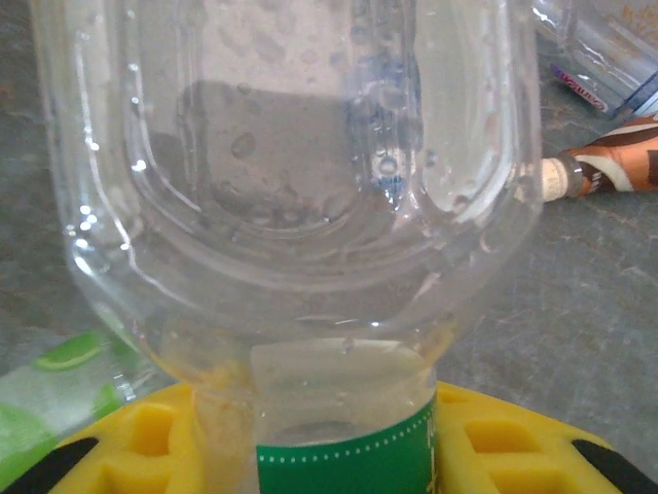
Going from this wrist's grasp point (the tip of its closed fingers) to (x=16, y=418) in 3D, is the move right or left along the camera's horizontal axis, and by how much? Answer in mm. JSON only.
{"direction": "left", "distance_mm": 152}

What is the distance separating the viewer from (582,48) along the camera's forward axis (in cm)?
34.1

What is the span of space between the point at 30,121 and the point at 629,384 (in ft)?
1.63

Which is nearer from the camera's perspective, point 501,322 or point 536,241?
point 501,322

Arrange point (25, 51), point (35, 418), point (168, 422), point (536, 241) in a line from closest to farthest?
point (168, 422)
point (35, 418)
point (536, 241)
point (25, 51)

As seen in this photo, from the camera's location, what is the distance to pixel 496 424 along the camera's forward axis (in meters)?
0.07

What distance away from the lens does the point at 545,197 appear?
30.2 centimetres

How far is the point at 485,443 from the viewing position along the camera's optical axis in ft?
0.23

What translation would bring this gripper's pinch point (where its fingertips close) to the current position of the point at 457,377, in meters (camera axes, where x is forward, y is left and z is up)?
(0.171, -0.081, -0.053)

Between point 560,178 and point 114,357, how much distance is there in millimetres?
313

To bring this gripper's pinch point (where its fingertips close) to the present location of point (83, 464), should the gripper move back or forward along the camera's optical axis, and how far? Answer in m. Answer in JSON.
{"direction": "back", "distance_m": 0.036}

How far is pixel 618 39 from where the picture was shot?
1.085ft

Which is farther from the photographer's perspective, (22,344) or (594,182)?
(594,182)

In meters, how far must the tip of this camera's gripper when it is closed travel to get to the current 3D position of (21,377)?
0.19

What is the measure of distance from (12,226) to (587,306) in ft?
1.39

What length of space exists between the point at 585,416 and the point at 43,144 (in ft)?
1.47

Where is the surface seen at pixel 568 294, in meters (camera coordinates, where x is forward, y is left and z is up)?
(0.290, -0.171, -0.037)

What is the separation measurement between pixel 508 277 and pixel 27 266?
1.135ft

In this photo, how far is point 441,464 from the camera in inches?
2.47

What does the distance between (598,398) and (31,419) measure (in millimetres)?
329

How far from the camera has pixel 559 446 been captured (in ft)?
0.20

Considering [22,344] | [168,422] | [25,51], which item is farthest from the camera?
[25,51]

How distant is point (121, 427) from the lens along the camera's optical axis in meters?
0.07

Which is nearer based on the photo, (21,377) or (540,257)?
(21,377)

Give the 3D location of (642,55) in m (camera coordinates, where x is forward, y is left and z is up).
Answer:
(0.323, -0.250, 0.152)

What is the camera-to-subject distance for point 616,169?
0.953ft

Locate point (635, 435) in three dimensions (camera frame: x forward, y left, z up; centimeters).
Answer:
(25.5, -19.3, -12.3)
